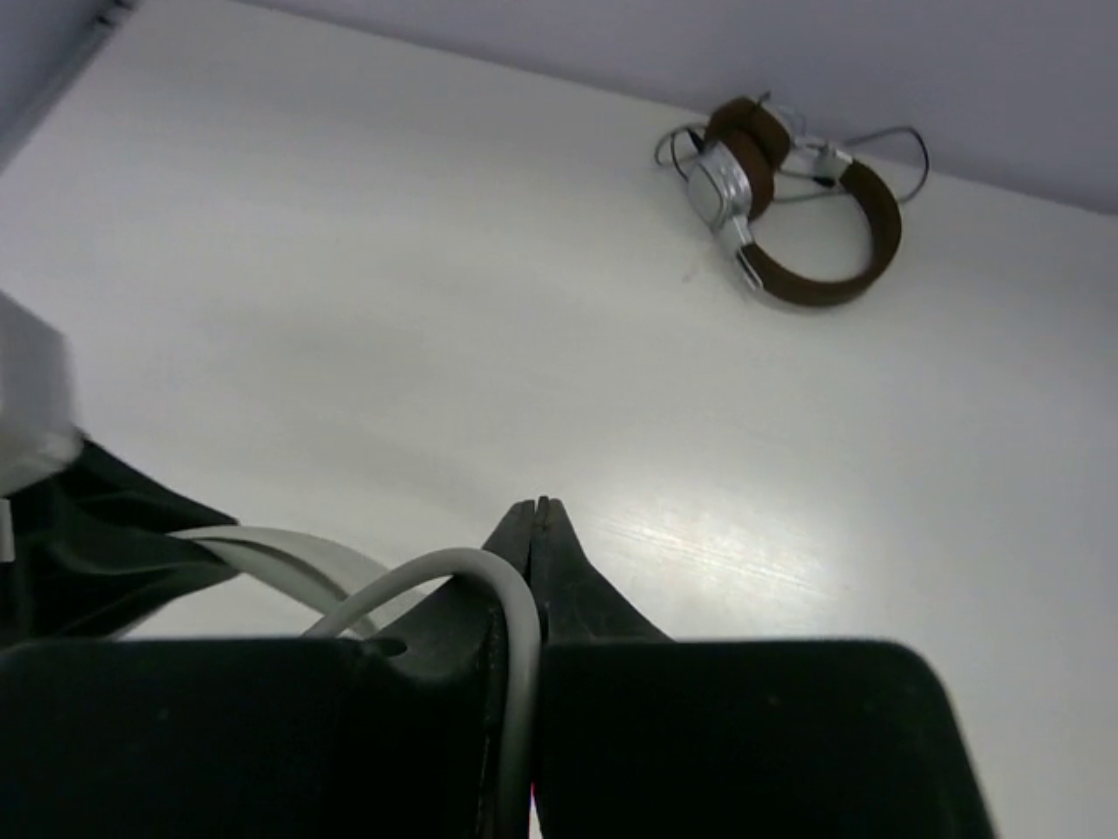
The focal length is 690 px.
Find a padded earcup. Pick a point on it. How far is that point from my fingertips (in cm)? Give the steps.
Where the fingertips would meet: at (538, 514), depth ≈ 14.9 cm
Padded earcup: at (739, 114), depth ≈ 57.4 cm
Ahead = object depth − fingertip depth = 57.4 − 14.9 = 42.5 cm
Right of the fingertips ≈ 15.4 cm
Down from the fingertips ≈ -27.9 cm
Distance = √(ahead² + right² + down²) = √(42.5² + 15.4² + (-27.9)²) = 53.1 cm
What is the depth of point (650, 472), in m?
0.527
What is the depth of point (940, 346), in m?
0.568
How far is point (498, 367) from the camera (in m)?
0.560
